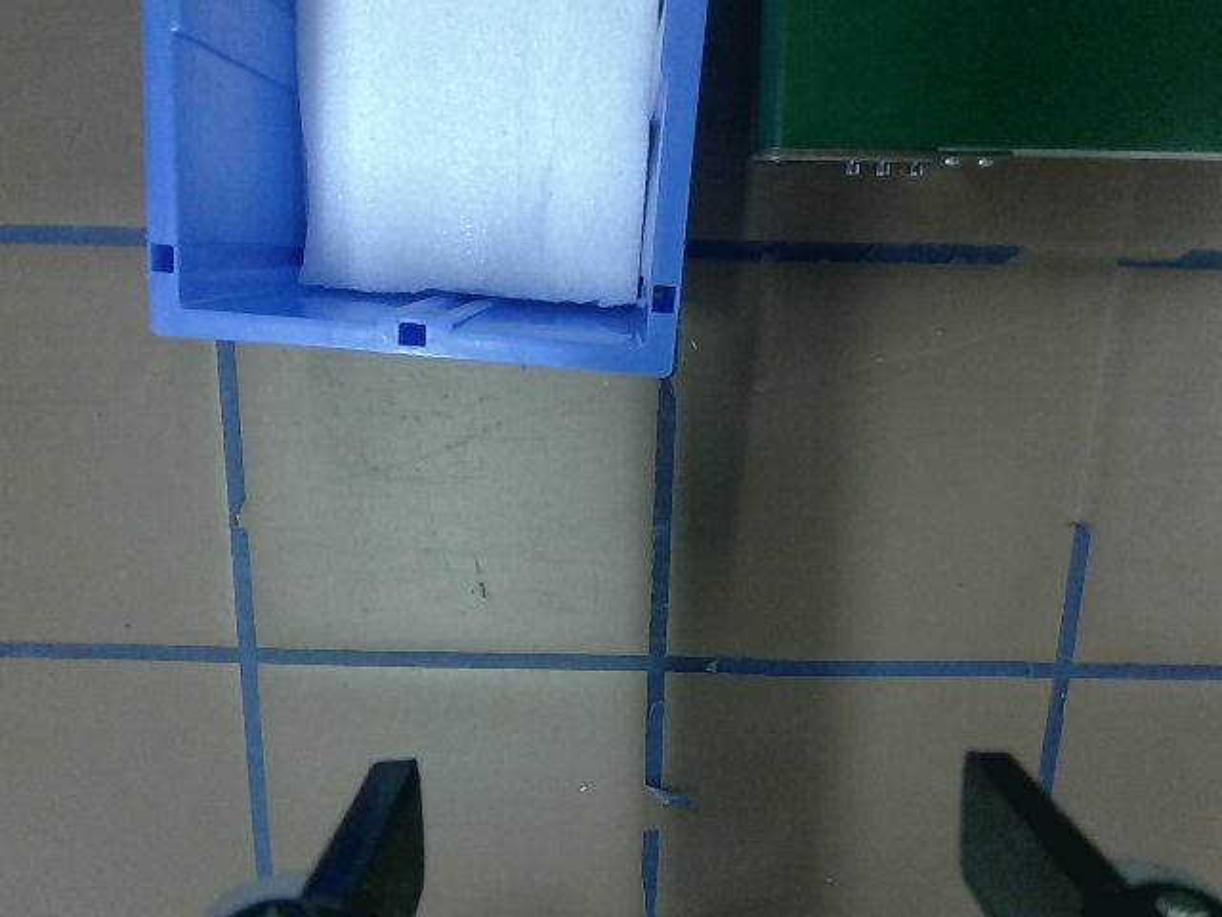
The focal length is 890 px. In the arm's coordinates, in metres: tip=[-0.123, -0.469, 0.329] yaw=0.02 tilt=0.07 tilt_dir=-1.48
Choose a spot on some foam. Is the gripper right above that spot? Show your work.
Foam: at (478, 128)
Where the gripper would land: (638, 452)
Gap right in the image ~ -0.074 m
Gap up in the image ~ 0.166 m
Image right, in the arm's axes = (cos(yaw), sin(yaw)) = (cos(0.02), sin(0.02)) = (1.000, 0.020)
Image up, in the arm's axes = (-sin(yaw), cos(yaw)) = (-0.020, 1.000)
Move = gap right * image right + gap up * image up = -0.074 * (1.000, 0.020) + 0.166 * (-0.020, 1.000) = (-0.077, 0.165) m
Target = tip + move = (-0.123, -0.469) + (-0.077, 0.165) = (-0.200, -0.304) m
Distance to move = sqrt((-0.077)**2 + 0.165**2) = 0.182 m
Lined up (within 0.02 m)? 0.182 >= 0.02, so no
